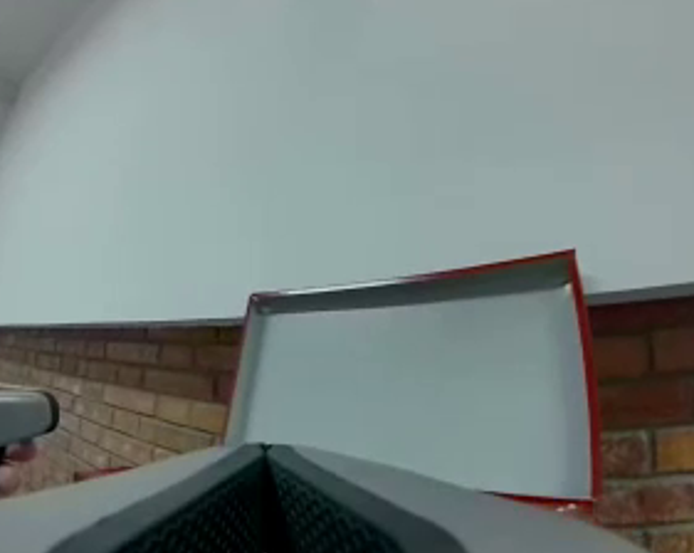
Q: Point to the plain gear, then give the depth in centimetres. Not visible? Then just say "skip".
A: skip
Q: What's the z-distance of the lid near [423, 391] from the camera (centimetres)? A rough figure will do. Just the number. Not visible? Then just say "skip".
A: 36
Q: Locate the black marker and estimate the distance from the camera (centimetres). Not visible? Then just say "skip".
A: skip
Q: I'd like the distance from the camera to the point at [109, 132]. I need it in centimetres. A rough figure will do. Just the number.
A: 85
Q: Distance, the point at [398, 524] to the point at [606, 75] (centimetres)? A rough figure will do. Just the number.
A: 47
